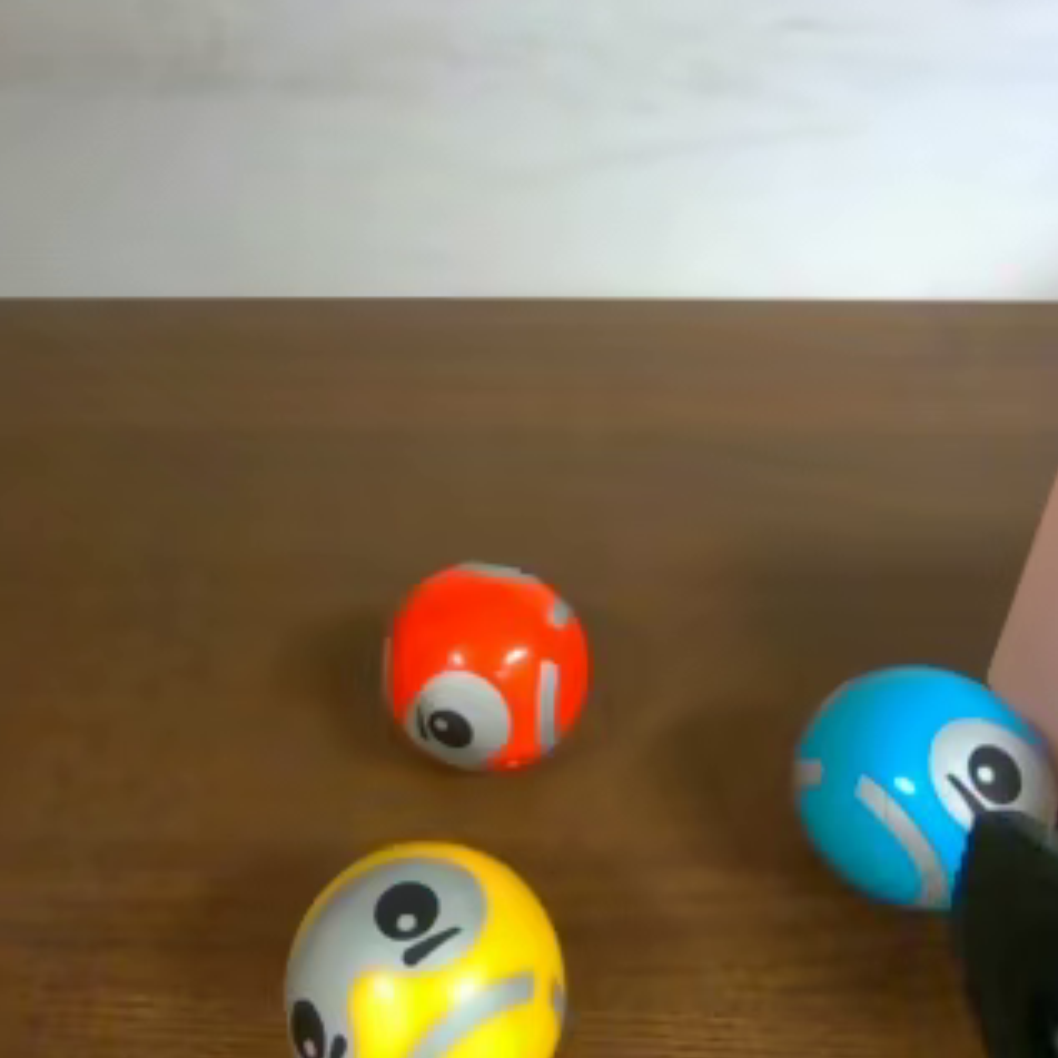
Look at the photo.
[request] Sorting the yellow ball at x=428, y=969 and the red ball at x=488, y=642 by pixel row counted from the top, smallest first, which ends up first in the list: the yellow ball at x=428, y=969 or the red ball at x=488, y=642?
[reply] The red ball.
[request] Picture a shutter sliding down over the image from the top. Which gets covered first: the yellow ball at x=428, y=969 or the red ball at x=488, y=642?
[reply] The red ball.
